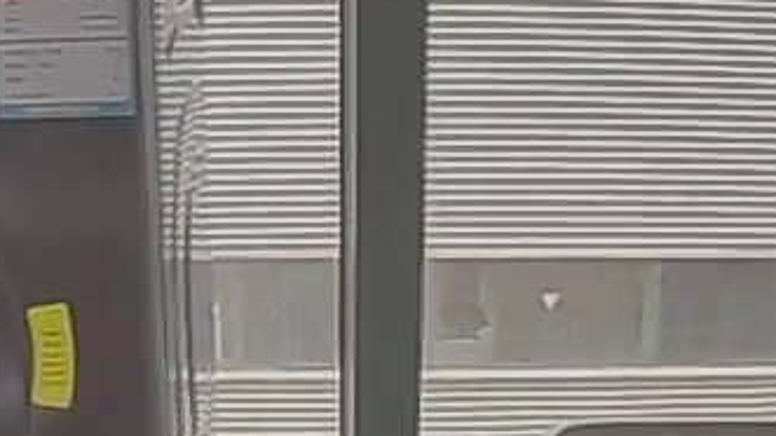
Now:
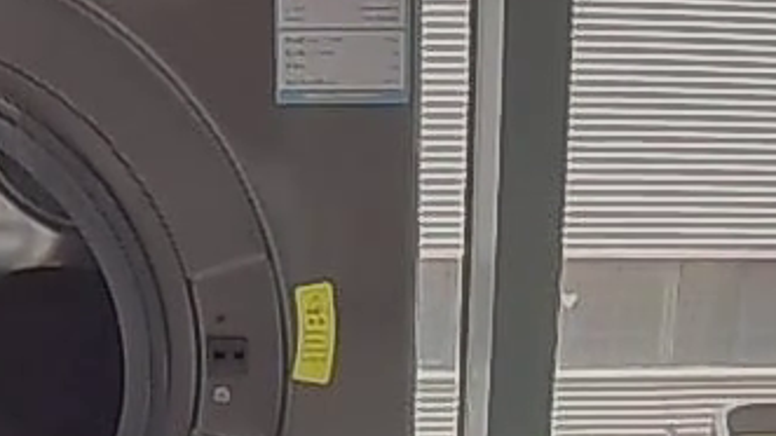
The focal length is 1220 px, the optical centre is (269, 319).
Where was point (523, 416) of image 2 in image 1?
[393, 430]
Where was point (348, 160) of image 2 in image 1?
[76, 176]
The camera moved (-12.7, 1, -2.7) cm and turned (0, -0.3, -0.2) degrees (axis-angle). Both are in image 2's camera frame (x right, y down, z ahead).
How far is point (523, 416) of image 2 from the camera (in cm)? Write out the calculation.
In image 1: (393, 430)
Lens distortion: small
With the camera's turn undone = (393, 430) rotated by (0, 0.3, 0.2) degrees = (399, 431)
Shift in x = 399 - 523 = -124 px
Pixels from centre = 399 - 269 = 130 px
Depth = (focal length × move right - pixels from centre × move ahead) / shift = (1220 × (-12.7) - 130 × (-2.7)) / (-124) = (-15494 - (-351)) / (-124) = -15143 / (-124) = 122.1 cm
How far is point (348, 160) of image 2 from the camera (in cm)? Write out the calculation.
In image 1: (76, 176)
Lens distortion: small
With the camera's turn undone = (76, 176) rotated by (0, 0.3, 0.2) degrees = (83, 175)
Shift in x = 83 - 348 = -265 px
Pixels from centre = 83 - 269 = -186 px
Depth = (focal length × move right - pixels from centre × move ahead) / shift = (1220 × (-12.7) - (-186) × (-2.7)) / (-265) = (-15494 - 502.2) / (-265) = -15996.2 / (-265) = 60.4 cm
